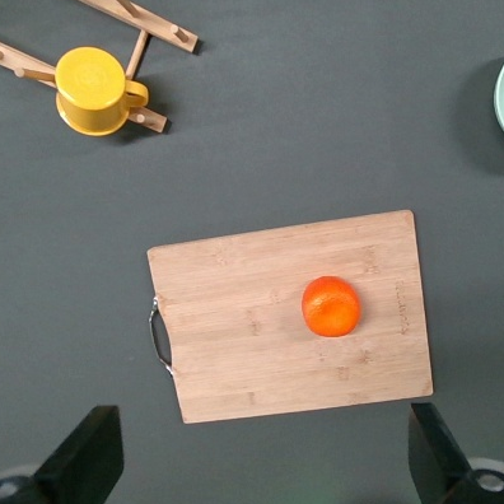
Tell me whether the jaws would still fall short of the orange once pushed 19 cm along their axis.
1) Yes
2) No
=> 1
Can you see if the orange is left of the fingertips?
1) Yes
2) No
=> 2
